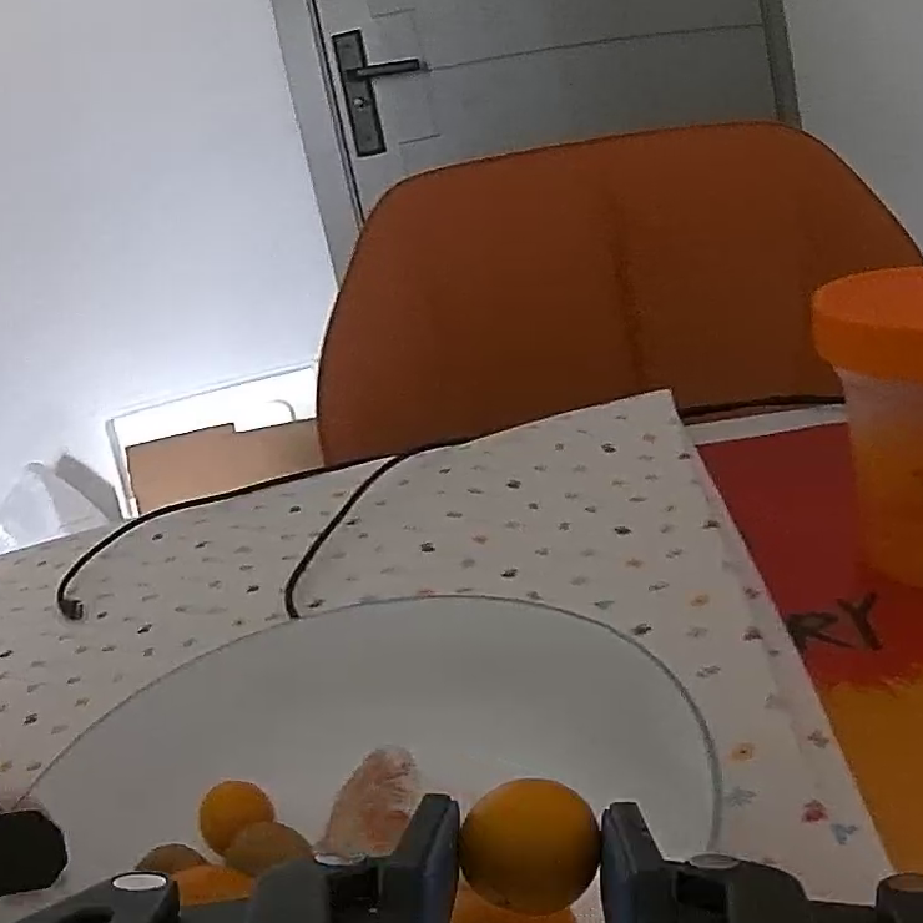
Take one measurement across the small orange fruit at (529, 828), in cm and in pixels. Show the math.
True span: about 1.9 cm
Edges: (529, 778), (529, 913)
Apparent span = 913 - 778 = 135 px
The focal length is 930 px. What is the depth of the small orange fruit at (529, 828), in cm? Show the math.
Depth = focal length * true span / apparent span = 930 * 1.9 / 135 = 13.1 cm
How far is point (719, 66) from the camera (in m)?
1.46
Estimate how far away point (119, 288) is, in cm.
158.9
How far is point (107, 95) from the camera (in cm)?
141.2
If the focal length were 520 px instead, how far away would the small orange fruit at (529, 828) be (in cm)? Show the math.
Depth = focal length * true span / apparent span = 520 * 1.9 / 135 = 7.3 cm
